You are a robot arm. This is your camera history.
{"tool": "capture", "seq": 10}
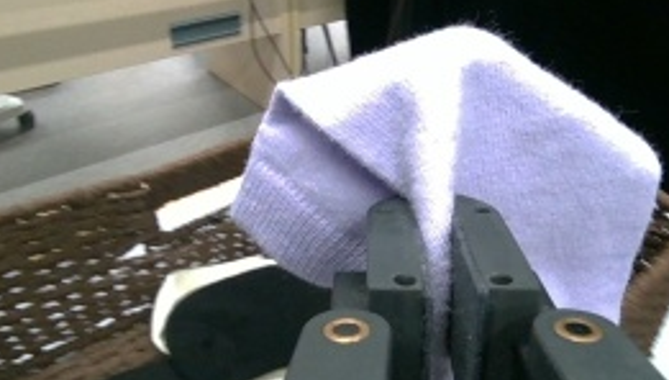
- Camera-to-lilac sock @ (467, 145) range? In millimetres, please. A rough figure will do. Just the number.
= 101
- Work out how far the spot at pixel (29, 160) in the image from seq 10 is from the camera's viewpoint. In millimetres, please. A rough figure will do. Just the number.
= 1769
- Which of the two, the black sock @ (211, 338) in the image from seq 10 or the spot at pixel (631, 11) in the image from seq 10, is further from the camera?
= spot at pixel (631, 11) in the image from seq 10
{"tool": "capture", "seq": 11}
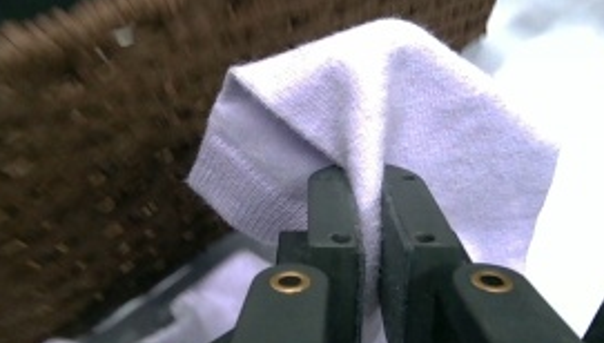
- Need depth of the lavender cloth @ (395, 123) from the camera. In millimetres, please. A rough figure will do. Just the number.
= 103
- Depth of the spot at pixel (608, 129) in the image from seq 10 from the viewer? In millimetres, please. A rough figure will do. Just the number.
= 102
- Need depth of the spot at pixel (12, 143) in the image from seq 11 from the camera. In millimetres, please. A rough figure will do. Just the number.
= 109
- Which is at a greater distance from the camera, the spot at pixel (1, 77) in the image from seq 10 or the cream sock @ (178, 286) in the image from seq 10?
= spot at pixel (1, 77) in the image from seq 10
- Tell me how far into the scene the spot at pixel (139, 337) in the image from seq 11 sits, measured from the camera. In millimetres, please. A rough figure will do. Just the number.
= 178
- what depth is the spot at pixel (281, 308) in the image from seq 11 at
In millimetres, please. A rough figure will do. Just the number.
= 61
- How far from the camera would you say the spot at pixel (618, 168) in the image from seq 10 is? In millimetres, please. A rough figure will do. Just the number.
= 101
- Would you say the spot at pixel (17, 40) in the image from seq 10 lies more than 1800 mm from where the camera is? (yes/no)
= No
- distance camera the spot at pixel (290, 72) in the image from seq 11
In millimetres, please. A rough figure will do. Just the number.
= 96
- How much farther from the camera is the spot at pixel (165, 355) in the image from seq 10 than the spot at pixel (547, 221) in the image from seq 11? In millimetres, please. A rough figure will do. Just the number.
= 126
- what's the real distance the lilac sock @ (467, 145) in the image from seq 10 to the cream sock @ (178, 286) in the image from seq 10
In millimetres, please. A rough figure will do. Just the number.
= 324
